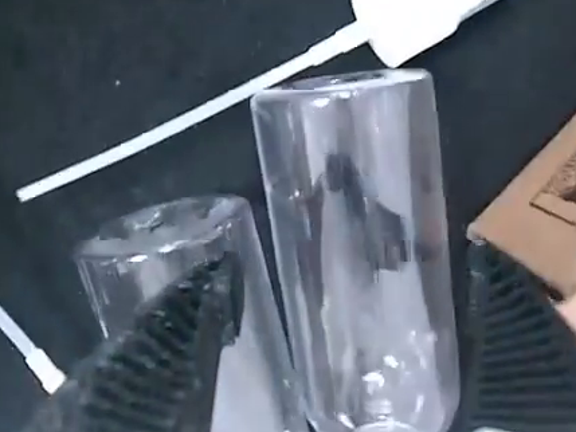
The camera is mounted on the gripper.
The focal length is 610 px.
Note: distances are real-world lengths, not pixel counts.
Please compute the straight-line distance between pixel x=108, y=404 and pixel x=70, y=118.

3.4 in

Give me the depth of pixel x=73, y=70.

6.0 in

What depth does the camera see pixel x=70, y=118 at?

6.1 in

